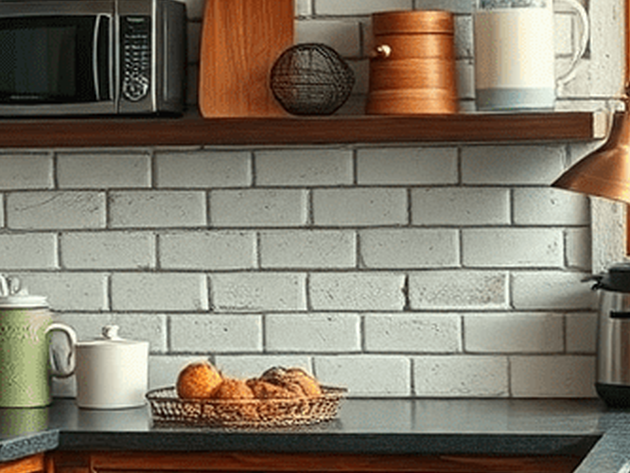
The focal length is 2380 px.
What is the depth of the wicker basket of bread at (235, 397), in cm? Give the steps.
Edges: (150, 391), (344, 399)
Physical size ≈ 38.5 cm
Size in pixels = √((344 - 150)² + (399 - 391)²) = 194 px
Distance = focal length · physical size / size in pixels = 2380 · 38.5 / 194 = 472.3 cm
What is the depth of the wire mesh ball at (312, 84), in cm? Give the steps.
Edges: (269, 79), (355, 79)
Physical size ≈ 18.2 cm
Size in pixels = 355 - 269 = 86 px
Distance = focal length · physical size / size in pixels = 2380 · 18.2 / 86 = 503.7 cm
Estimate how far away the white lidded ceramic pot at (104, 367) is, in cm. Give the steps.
Edges: (50, 362), (148, 362)
Physical size ≈ 20.6 cm
Size in pixels = 148 - 50 = 98 px
Distance = focal length · physical size / size in pixels = 2380 · 20.6 / 98 = 500.3 cm
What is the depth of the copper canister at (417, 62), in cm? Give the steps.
Edges: (412, 10), (412, 115)
Physical size ≈ 21.8 cm
Size in pixels = 115 - 10 = 105 px
Distance = focal length · physical size / size in pixels = 2380 · 21.8 / 105 = 494.1 cm
